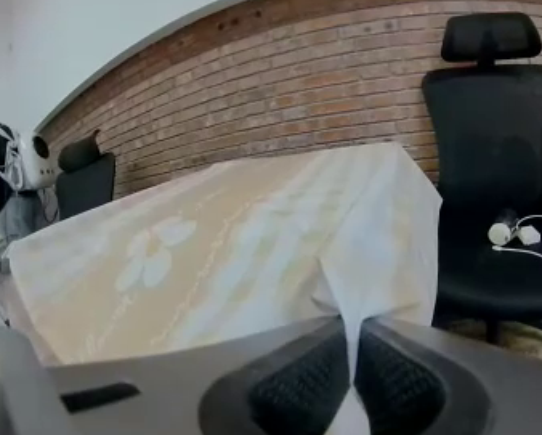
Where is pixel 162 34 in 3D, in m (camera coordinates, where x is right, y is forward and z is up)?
(-0.591, 1.044, 0.858)

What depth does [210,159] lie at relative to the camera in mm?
1306

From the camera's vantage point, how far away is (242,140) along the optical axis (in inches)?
46.60

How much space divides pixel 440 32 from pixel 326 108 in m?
0.575

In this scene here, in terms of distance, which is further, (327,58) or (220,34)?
(220,34)

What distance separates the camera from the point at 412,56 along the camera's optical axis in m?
0.723

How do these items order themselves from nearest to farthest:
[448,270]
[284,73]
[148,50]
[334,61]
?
[448,270]
[334,61]
[284,73]
[148,50]

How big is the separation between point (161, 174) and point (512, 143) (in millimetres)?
1775

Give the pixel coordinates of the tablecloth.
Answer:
(347, 315)

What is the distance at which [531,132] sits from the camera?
1.610 ft

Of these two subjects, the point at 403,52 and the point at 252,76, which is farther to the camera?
the point at 252,76

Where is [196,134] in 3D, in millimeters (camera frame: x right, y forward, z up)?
(-404, 1279, 425)

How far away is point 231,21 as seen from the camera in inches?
37.99

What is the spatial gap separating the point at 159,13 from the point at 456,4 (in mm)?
1302

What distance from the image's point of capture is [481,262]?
507 millimetres

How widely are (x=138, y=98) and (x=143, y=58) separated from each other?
0.746 feet

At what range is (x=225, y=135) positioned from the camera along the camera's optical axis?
3.975ft

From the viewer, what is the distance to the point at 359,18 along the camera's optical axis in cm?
74.7
